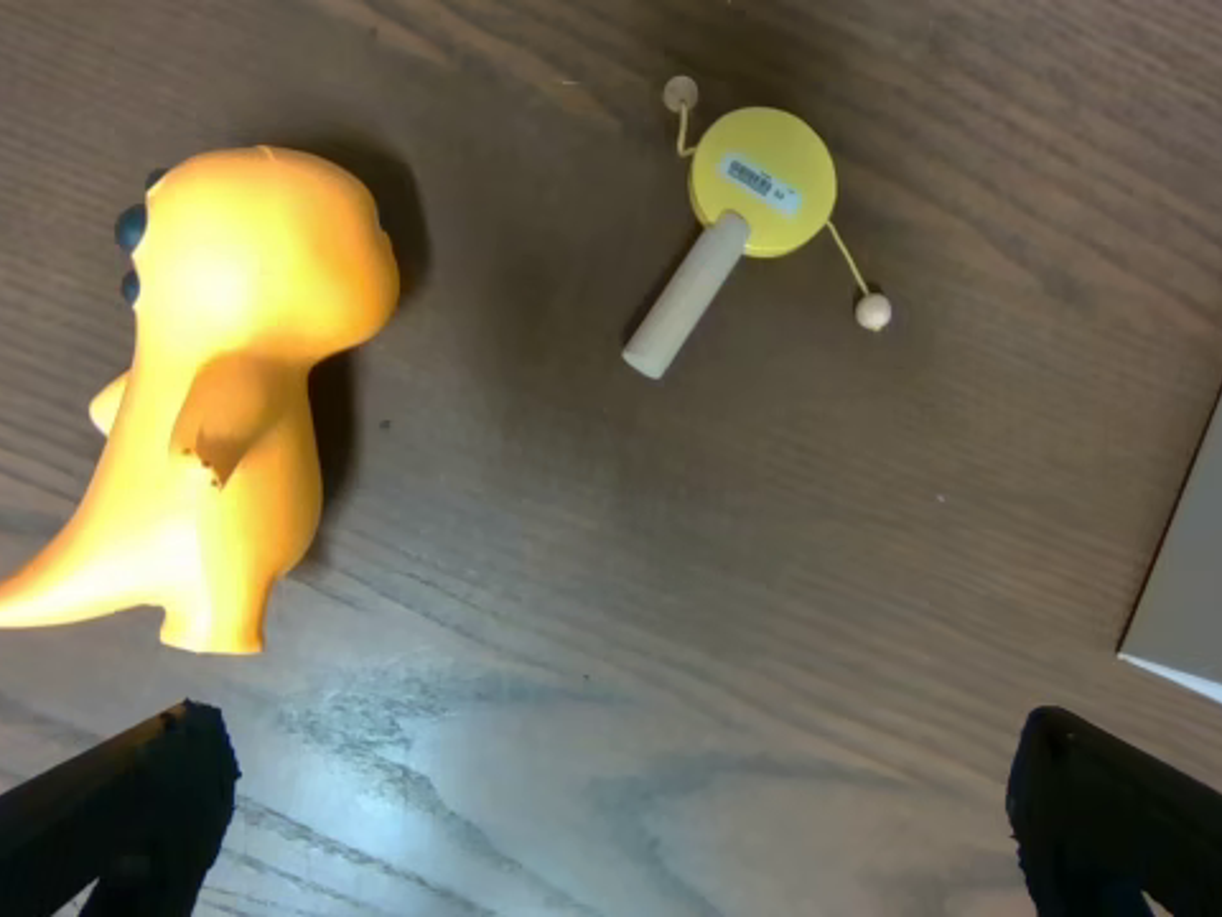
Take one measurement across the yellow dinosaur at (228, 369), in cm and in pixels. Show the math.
True span ~ 13.2 cm
Endpoints: (110, 613), (328, 163)
Span in the image = sqrt((328 - 110)**2 + (613 - 163)**2) = 500 px
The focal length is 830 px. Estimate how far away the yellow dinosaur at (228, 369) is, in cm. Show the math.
Depth = focal length * true span / span in the image = 830 * 13.2 / 500 = 21.9 cm
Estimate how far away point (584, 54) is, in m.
0.280
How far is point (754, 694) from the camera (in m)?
0.283
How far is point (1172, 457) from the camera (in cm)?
29.9
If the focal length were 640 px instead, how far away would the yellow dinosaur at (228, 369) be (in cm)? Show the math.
Depth = focal length * true span / span in the image = 640 * 13.2 / 500 = 16.9 cm
